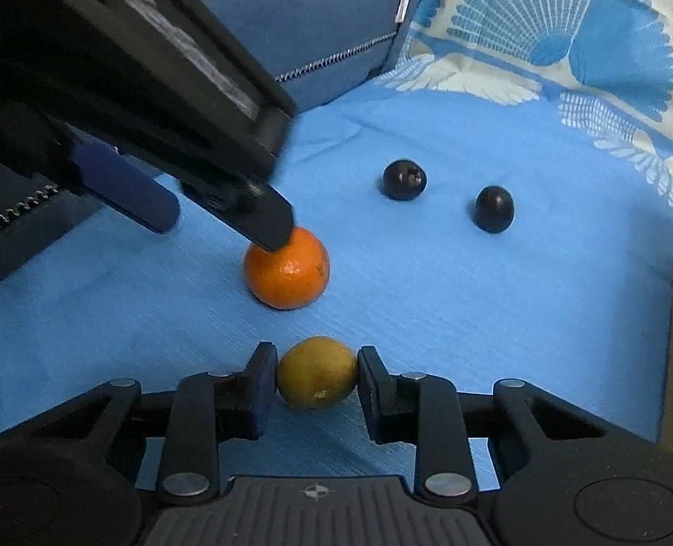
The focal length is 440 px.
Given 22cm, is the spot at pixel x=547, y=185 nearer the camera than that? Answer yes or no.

No

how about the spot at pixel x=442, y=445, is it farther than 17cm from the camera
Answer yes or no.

No

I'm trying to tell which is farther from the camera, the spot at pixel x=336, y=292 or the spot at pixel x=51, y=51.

The spot at pixel x=336, y=292

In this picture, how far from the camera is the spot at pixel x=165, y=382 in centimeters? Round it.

17cm

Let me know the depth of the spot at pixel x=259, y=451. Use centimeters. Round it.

16cm

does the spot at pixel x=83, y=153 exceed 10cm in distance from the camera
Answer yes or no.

Yes

